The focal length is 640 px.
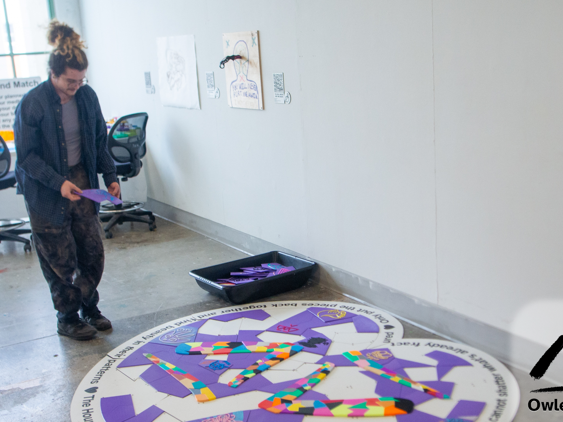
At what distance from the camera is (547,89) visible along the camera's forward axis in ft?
8.49

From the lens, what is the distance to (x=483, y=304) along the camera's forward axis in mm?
3074

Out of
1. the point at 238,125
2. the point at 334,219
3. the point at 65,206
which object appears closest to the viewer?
the point at 65,206

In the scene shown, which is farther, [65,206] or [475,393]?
[65,206]

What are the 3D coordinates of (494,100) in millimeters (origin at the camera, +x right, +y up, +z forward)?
(947, 493, 2817)

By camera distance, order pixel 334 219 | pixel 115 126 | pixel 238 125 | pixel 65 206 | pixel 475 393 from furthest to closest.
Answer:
pixel 115 126, pixel 238 125, pixel 334 219, pixel 65 206, pixel 475 393

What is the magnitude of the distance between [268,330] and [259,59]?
197 cm

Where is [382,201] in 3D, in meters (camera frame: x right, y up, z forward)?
(0.57, 0.05, 3.60)

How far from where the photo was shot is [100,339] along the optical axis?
3591 mm

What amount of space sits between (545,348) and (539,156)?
2.77ft

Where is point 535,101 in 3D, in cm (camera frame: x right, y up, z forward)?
(106, 46, 265)

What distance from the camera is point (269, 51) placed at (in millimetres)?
4345

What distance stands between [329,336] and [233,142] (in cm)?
215

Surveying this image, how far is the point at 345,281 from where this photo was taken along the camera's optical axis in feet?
13.2

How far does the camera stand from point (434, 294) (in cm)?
336

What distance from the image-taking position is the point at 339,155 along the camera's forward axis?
12.8ft

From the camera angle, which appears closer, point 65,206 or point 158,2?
point 65,206

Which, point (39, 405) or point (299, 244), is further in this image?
point (299, 244)

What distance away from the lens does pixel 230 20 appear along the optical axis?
4727mm

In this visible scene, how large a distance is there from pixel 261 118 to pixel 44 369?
7.41ft

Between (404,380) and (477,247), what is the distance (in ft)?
2.43

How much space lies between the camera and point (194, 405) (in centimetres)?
276

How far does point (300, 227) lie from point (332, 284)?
502 mm
